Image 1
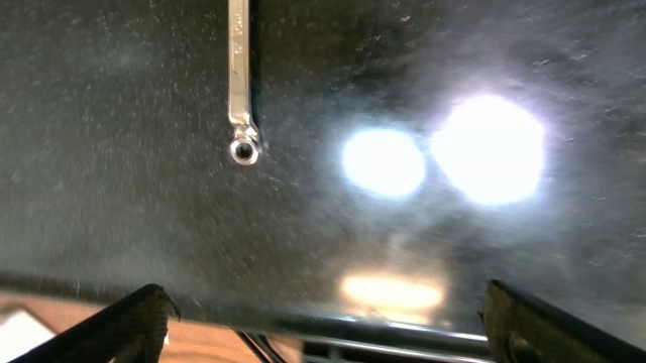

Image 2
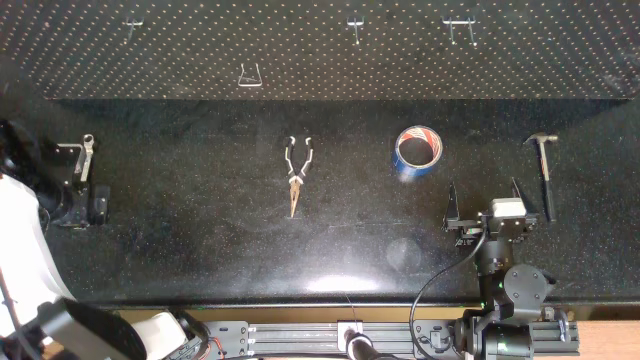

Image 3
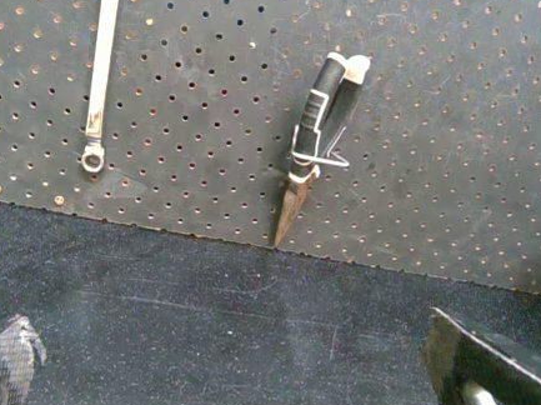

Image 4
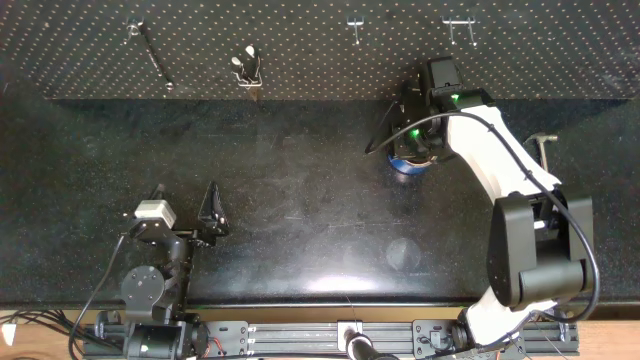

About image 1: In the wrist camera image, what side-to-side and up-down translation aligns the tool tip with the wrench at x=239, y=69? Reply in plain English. To line the gripper up with the wrench at x=239, y=69, it should move 2.3 inches left and 1.8 inches up.
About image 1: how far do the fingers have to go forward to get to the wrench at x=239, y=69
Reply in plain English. The gripper's remaining advance to be level with the wrench at x=239, y=69 is 5.7 inches.
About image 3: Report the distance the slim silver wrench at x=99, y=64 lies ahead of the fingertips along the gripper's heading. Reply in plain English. For the fingertips to be even with the slim silver wrench at x=99, y=64, the arm must advance 9.2 inches.
